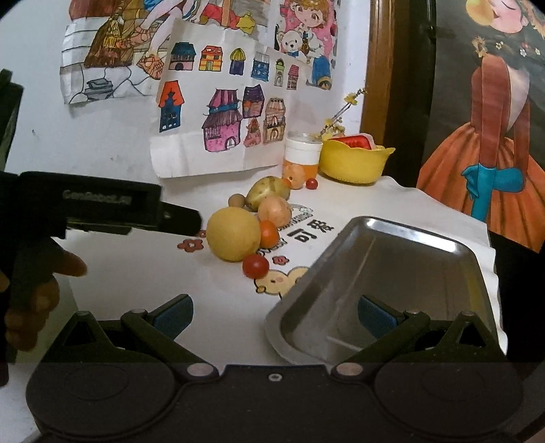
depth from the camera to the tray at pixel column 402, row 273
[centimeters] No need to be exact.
28cm.
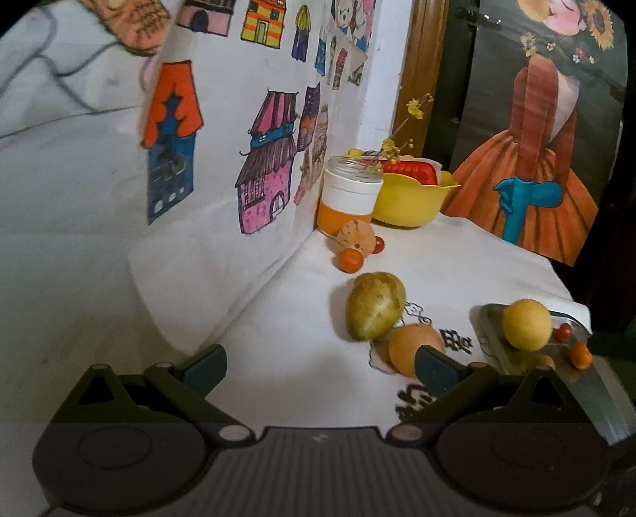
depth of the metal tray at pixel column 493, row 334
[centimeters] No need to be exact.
27cm.
